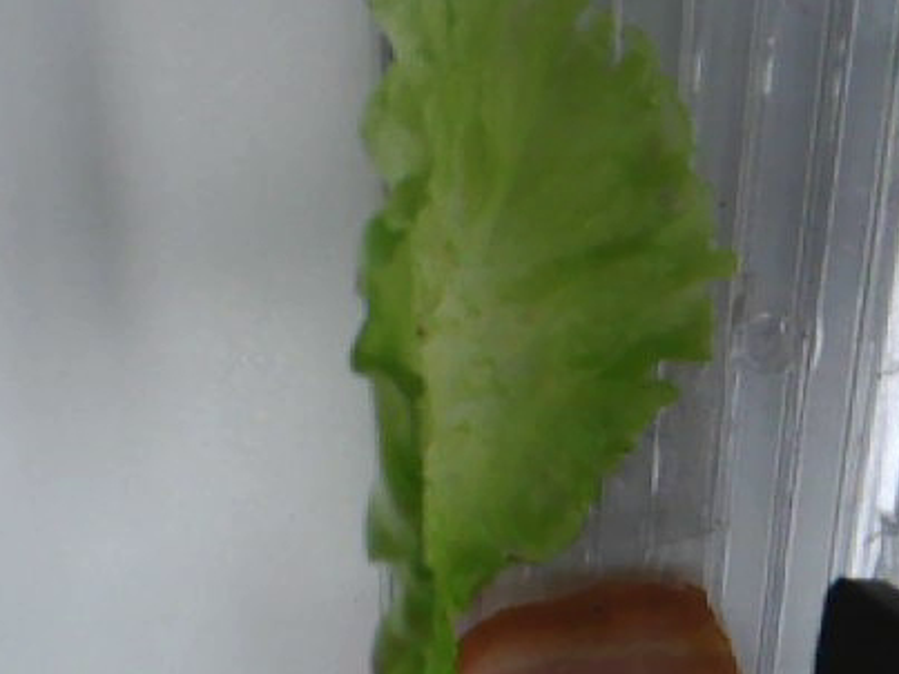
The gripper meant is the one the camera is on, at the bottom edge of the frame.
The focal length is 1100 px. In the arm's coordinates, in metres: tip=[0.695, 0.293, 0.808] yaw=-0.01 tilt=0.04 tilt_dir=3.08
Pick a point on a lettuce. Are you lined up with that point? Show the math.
Lettuce: pixel (532, 313)
Spot straight below the gripper: (380, 392)
Gap right in the picture ≈ 0.024 m
Gap up in the picture ≈ 0.020 m
Picture right, in the arm's axes = (cos(yaw), sin(yaw)) = (cos(-0.01), sin(-0.01)) = (1.000, -0.010)
Picture up, in the arm's axes = (-sin(yaw), cos(yaw)) = (0.010, 1.000)
Move = gap right × picture right + gap up × picture up = 0.024 × (1.000, -0.010) + 0.020 × (0.010, 1.000) = (0.024, 0.020) m
Target = tip + move = (0.695, 0.293) + (0.024, 0.020) = (0.719, 0.313) m
Length of the move = √(0.024² + 0.020²) = 0.031 m
Lined up (within 0.02 m)? 0.031 ≥ 0.02, so no
